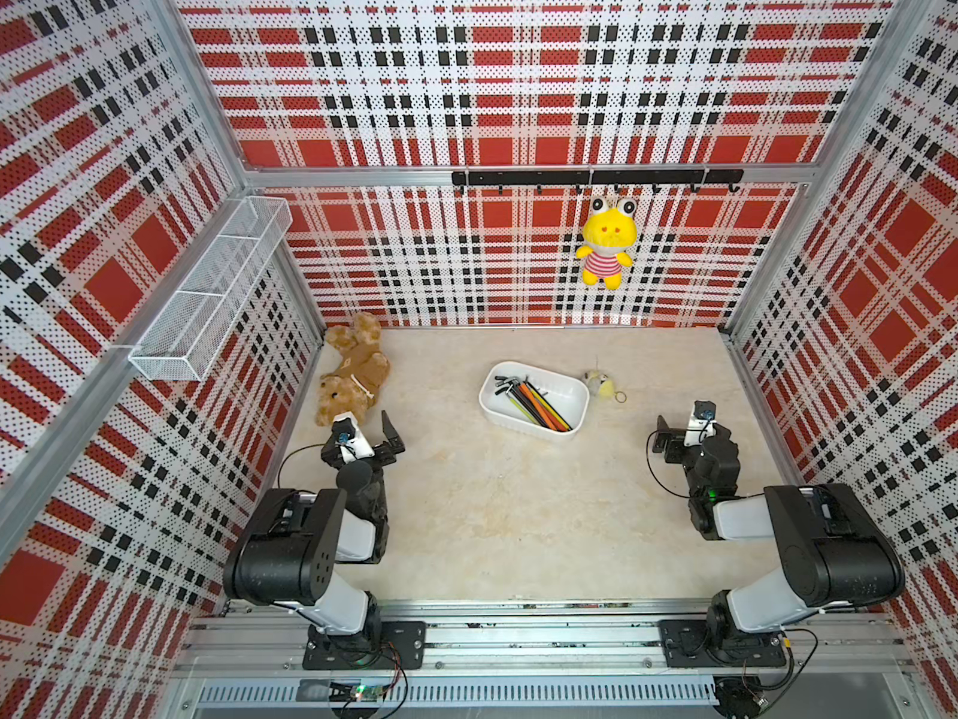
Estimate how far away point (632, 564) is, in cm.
84.6
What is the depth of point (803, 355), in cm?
100.1
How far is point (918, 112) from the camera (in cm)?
71.7
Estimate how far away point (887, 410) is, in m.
0.78
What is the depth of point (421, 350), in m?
1.18
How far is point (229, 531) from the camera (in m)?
0.89
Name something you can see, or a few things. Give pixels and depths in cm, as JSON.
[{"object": "black hook rail", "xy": [578, 178], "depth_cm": 90.5}, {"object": "yellow frog plush toy", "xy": [609, 229], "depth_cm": 93.0}, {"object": "white wire mesh basket", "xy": [181, 345], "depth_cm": 69.5}]
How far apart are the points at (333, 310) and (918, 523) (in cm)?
135.6
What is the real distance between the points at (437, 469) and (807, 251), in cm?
96.2
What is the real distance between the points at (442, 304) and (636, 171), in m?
0.61
